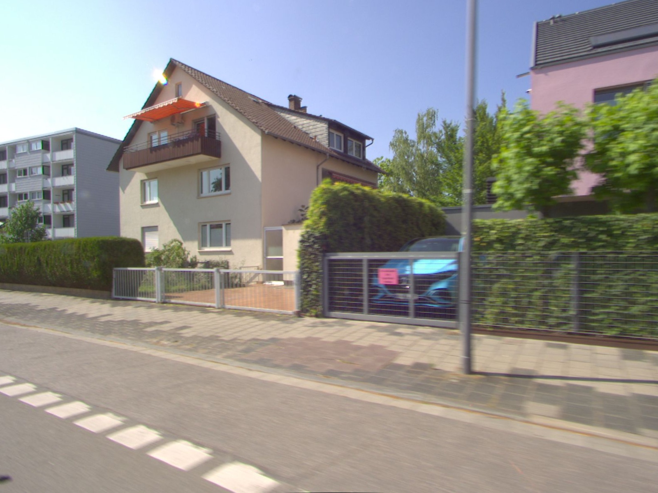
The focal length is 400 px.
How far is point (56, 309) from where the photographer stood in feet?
39.0

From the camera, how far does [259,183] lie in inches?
765

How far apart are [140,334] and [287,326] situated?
9.53 feet

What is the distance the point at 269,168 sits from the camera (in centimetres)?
1979

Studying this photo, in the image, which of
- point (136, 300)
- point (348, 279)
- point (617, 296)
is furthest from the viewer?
point (136, 300)

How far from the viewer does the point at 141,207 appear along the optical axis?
25.1 meters

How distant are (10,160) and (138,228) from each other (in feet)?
116

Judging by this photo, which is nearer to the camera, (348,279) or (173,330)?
(173,330)

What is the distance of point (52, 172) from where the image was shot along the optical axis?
1763 inches

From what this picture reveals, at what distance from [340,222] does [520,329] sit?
4.21 meters

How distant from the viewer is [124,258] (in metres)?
13.6

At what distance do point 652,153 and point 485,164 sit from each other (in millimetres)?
13303

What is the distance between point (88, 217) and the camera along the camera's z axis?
44.0 meters

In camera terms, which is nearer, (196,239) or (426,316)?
(426,316)

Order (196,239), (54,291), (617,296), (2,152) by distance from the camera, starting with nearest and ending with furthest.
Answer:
(617,296), (54,291), (196,239), (2,152)

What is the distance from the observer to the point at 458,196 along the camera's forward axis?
19855 mm

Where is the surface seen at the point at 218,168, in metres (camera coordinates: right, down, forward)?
(-5.82, -3.92, 21.34)

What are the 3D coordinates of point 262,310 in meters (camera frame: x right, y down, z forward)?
(-1.59, 1.49, 9.71)

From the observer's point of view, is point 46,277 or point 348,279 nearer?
point 348,279

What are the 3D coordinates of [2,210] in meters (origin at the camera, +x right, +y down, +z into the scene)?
(-39.15, -4.14, 48.91)

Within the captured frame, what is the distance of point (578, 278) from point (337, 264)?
183 inches

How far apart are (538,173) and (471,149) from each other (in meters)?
2.21

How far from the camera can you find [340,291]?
916 cm
